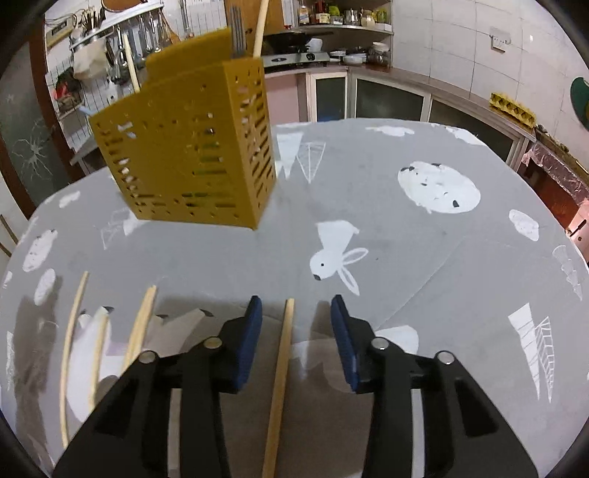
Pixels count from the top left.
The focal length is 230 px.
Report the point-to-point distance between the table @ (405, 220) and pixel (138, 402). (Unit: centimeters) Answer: 20.6 cm.
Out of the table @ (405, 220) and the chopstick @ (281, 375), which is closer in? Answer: The chopstick.
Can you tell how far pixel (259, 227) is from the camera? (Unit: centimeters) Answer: 18.5 cm.
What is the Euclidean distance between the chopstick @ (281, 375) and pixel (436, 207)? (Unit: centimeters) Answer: 19.5 cm.
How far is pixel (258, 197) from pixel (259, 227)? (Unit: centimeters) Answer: 2.4 cm.
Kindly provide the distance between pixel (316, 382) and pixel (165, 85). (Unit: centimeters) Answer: 20.0 cm.
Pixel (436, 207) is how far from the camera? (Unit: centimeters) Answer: 18.6 cm.
